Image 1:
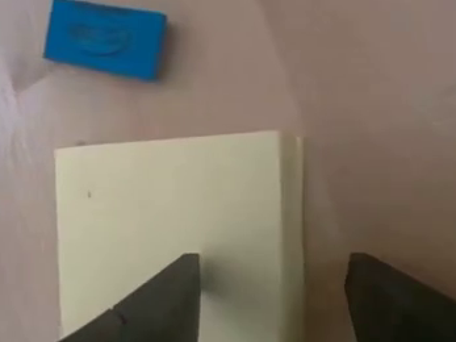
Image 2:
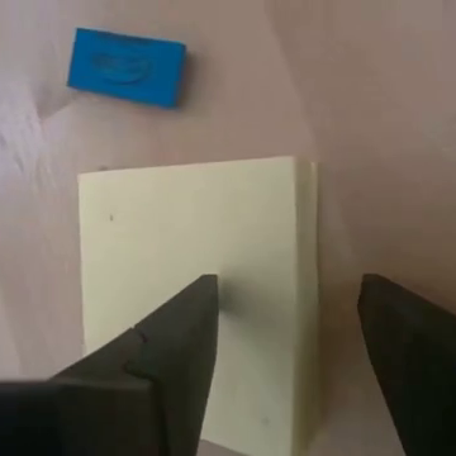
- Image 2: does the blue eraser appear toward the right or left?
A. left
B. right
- A. left
